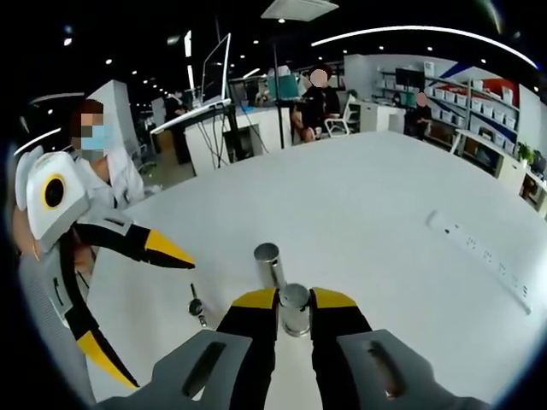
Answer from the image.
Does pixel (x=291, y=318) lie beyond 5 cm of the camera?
Yes.
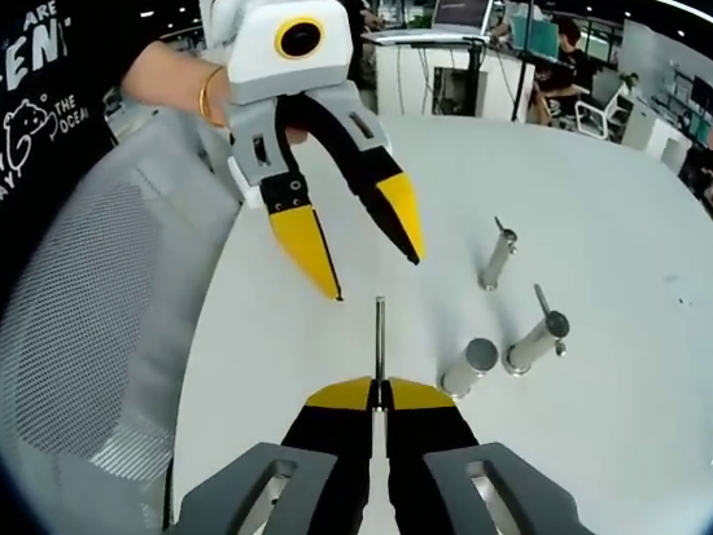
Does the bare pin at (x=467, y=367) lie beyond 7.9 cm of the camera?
Yes.
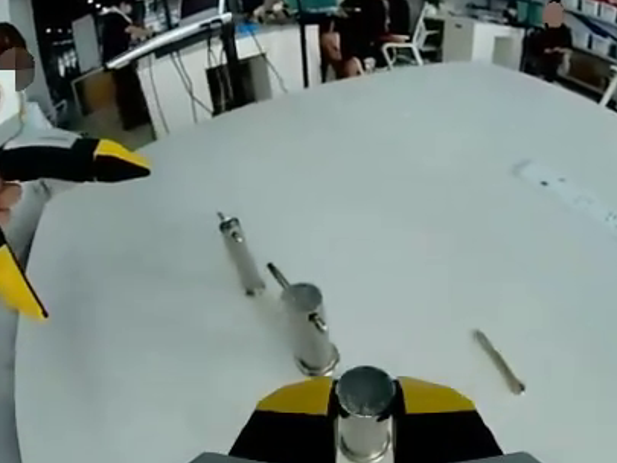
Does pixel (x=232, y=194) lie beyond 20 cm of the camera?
Yes.
